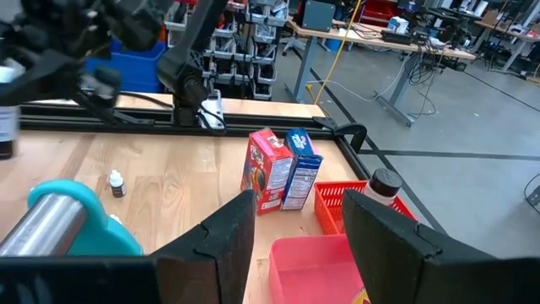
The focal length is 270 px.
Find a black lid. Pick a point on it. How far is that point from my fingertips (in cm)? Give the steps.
Where the fingertips would meet: at (297, 200), depth ≈ 10.9 cm
Black lid: at (385, 181), depth ≈ 41.3 cm
Forward = object depth − fingertip depth = 41.3 − 10.9 = 30.4 cm
Right of the fingertips ≈ 16.2 cm
Down from the fingertips ≈ 2.5 cm
Total distance = √(forward² + right² + down²) = √(30.4² + 16.2² + 2.5²) = 34.5 cm
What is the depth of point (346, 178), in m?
0.584
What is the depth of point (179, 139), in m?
0.587
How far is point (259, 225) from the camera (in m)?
0.446
